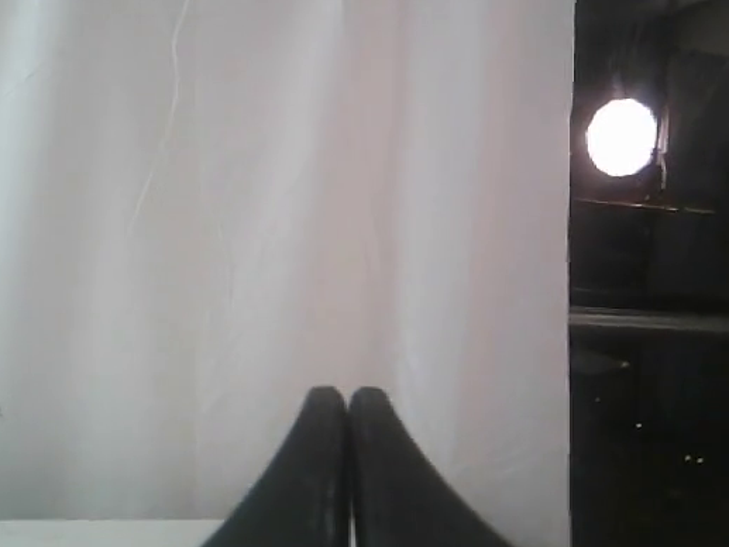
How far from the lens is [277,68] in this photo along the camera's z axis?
76.1cm

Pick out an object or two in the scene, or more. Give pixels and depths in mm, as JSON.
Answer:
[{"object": "white curtain", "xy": [169, 229], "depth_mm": 753}]

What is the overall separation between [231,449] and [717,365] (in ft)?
5.82

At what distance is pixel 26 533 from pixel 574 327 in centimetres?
95.9

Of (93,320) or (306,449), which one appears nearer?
(306,449)

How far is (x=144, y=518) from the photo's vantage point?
2.549 feet

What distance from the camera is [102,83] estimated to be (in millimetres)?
737

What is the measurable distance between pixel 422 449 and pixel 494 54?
1.513 feet

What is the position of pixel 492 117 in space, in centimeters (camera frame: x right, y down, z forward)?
(14.6, -17.8, 79.9)

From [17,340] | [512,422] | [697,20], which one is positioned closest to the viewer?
[17,340]

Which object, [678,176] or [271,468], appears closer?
[271,468]

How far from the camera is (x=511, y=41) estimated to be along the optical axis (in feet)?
2.62

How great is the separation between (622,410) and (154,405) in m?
1.77

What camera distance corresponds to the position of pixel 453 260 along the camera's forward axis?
0.80m

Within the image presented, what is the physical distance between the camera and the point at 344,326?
789 millimetres

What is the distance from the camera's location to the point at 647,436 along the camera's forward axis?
2116 mm

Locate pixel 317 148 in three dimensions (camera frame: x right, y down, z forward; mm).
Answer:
(-52, -139, 770)

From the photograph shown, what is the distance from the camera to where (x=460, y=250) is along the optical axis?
803mm
